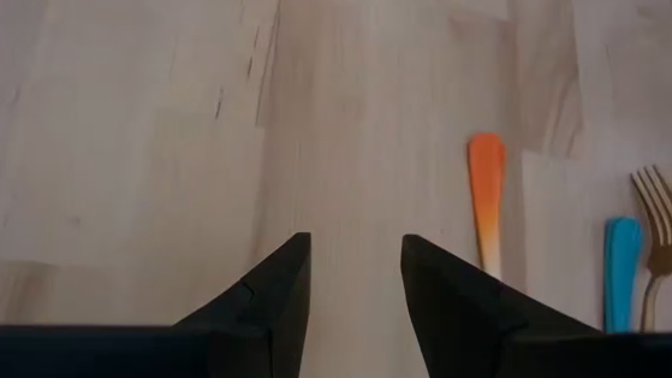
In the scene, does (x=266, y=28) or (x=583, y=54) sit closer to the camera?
(x=266, y=28)

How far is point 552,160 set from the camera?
0.223 meters

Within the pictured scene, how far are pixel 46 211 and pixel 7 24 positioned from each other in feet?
0.248

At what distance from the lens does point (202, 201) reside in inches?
6.24

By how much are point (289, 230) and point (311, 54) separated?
0.085 m

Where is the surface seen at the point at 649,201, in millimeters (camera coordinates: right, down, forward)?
(191, 8, 240)

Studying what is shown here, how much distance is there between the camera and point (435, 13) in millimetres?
216

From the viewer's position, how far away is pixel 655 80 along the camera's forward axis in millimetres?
265

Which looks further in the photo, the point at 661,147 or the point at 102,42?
the point at 661,147

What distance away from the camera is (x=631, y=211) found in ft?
0.771

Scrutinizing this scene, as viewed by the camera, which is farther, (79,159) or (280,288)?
(79,159)

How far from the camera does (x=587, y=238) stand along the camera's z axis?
8.66 inches

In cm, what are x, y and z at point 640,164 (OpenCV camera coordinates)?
(19.0, -1.5, 24.5)

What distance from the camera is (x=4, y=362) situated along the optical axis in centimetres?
3.3

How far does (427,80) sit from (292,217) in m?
0.103

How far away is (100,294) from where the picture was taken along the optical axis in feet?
0.461

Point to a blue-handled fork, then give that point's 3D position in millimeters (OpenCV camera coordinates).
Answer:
(625, 261), at (164, 41, 223)

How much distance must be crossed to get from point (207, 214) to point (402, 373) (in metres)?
0.109
